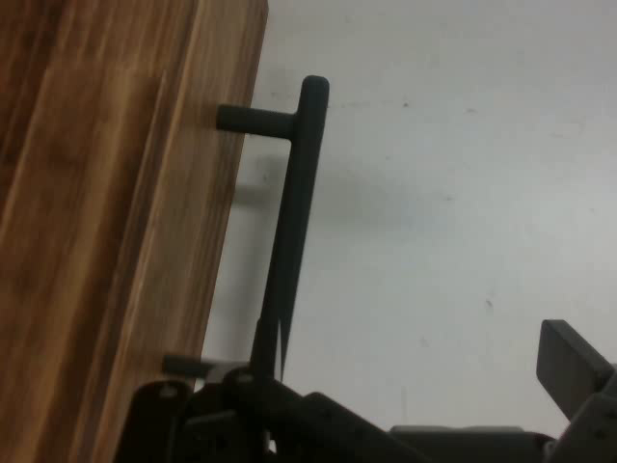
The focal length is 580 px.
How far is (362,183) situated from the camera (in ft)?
1.198

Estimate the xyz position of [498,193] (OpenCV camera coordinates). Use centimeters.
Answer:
(11.6, -2.3, 35.7)

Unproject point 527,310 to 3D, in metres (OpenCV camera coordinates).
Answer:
(0.126, 0.046, 0.338)

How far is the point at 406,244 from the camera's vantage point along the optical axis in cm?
35.3

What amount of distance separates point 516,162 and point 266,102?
0.163 meters

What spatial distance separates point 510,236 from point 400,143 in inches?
3.47

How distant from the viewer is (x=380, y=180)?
36.4 centimetres

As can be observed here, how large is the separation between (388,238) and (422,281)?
0.108 feet

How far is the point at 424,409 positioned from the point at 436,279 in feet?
0.244

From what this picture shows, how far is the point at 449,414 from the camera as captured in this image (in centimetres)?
32.7

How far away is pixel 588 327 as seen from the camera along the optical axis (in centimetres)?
33.3

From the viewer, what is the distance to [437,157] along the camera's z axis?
0.365 m

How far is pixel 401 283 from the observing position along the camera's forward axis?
1.140ft

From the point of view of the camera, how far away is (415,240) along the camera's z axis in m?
0.353

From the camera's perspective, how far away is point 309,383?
33.7 cm

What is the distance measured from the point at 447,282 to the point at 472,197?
55 millimetres

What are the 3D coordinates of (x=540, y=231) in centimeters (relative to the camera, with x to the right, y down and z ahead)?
(13.7, 0.1, 34.9)

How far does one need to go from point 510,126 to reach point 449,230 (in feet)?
0.254
